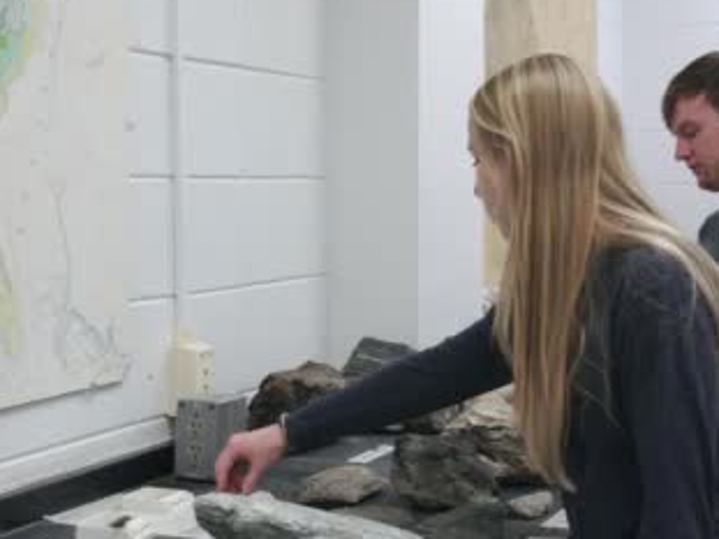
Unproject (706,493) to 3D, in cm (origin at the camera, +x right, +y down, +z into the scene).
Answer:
(41, 27, 161)

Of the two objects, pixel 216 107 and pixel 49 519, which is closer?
pixel 49 519

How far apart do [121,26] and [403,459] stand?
905 millimetres

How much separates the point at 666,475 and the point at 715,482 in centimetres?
11

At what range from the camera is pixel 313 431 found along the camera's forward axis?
2.09m

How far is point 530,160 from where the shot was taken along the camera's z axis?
168 cm

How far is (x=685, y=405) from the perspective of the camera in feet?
5.13

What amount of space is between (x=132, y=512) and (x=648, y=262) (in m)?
0.98

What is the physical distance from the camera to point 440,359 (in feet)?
6.74

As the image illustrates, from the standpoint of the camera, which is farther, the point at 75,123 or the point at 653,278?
the point at 75,123

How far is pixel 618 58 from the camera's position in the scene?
5.55m

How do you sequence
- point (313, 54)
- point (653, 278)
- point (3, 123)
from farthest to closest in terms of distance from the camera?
point (313, 54), point (3, 123), point (653, 278)

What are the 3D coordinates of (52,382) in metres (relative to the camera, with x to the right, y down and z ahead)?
(-0.51, 0.19, 2.26)

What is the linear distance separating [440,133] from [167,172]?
2.87ft

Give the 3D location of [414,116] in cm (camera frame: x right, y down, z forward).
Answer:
(13, -35, 313)

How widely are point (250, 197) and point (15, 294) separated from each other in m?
0.81

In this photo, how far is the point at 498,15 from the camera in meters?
3.92

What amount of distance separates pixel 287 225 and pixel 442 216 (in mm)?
437

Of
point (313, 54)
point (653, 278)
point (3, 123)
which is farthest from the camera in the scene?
point (313, 54)

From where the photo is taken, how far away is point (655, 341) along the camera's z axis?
1563 millimetres

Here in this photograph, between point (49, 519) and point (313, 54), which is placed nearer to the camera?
point (49, 519)

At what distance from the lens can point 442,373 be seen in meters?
2.05

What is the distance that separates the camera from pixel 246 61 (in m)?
2.86
